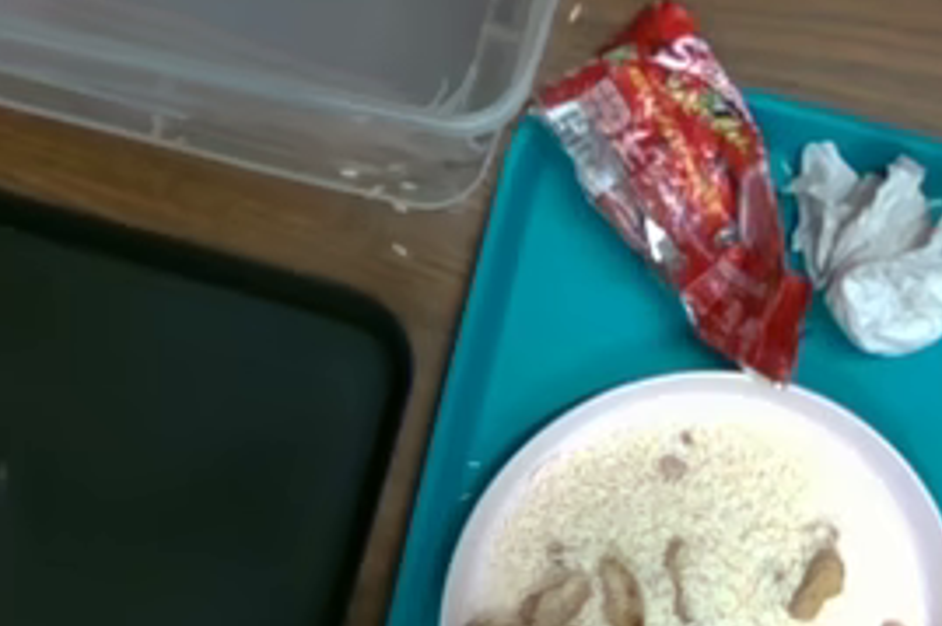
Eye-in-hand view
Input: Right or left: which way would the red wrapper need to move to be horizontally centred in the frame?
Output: Left.
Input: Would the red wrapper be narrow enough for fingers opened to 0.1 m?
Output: Yes.
